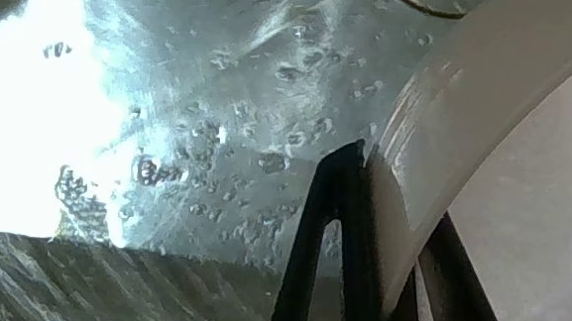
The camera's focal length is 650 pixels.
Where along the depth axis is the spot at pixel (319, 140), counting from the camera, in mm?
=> I'd say 348 mm.
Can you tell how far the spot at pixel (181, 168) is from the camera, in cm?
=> Approximately 33.6 cm.
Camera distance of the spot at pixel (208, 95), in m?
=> The spot at pixel (208, 95) sits about 0.328 m away.
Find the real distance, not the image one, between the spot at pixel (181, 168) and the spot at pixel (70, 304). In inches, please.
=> It's about 3.8 in.
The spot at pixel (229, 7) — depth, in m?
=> Depth: 0.318 m.
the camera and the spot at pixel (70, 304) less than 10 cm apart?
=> no
